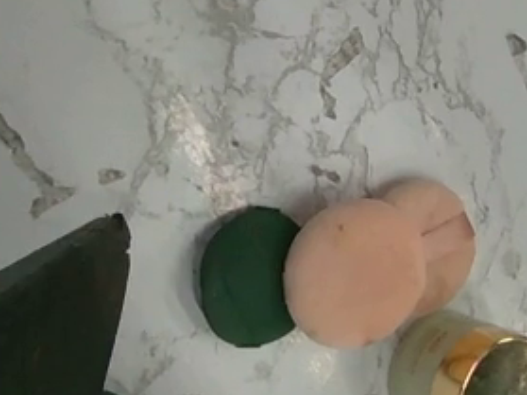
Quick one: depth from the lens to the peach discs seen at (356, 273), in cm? 28.6 centimeters or so.
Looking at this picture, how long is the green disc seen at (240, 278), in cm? Maybe 5.2 centimeters.
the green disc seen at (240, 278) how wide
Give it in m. Best guess: 0.033 meters.
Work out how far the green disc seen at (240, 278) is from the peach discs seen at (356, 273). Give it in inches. ~1.7 inches
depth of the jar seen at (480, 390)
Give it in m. Depth: 0.290 meters.
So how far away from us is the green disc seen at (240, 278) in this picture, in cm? Maybe 27.3 centimeters.
